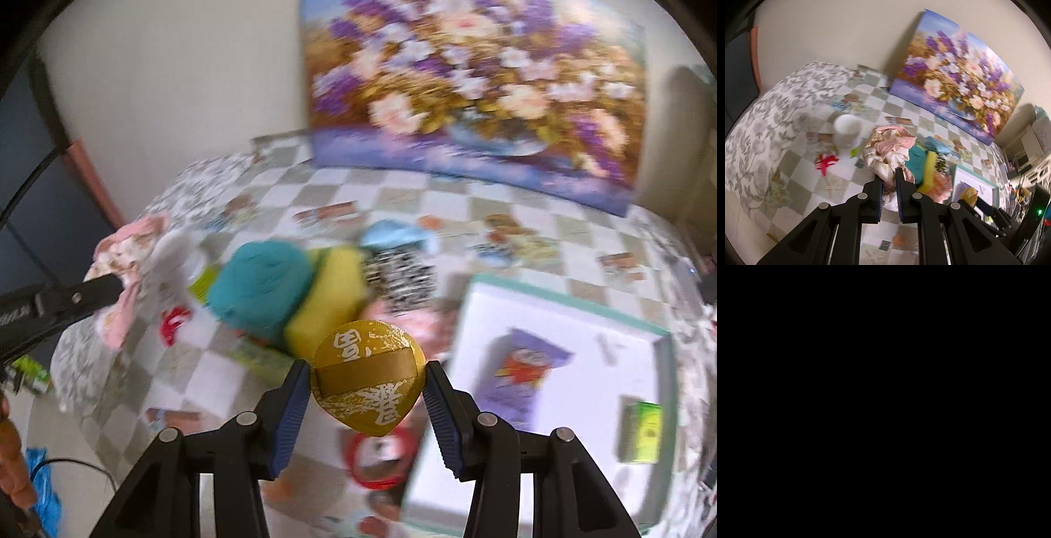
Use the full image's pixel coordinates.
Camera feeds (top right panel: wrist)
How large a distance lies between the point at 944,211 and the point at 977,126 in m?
0.570

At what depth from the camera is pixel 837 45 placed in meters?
0.442

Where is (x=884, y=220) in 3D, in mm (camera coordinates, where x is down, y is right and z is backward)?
(173, -6, -229)

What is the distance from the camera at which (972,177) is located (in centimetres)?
35.2

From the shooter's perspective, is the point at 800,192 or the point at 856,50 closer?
the point at 800,192

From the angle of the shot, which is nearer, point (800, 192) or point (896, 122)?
point (800, 192)

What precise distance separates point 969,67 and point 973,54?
0.192ft

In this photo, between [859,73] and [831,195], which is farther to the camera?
[859,73]

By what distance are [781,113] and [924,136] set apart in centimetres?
47.6

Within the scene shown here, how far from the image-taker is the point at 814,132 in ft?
0.958

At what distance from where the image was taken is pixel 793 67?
1.779 feet

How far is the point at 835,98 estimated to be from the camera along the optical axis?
1.248 ft

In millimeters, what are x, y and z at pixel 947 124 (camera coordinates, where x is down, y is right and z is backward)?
(-64, 249, -477)

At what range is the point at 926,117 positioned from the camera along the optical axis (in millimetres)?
457

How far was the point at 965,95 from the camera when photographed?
412 millimetres

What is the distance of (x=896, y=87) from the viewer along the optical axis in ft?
1.491

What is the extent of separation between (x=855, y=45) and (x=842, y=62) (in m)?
0.108
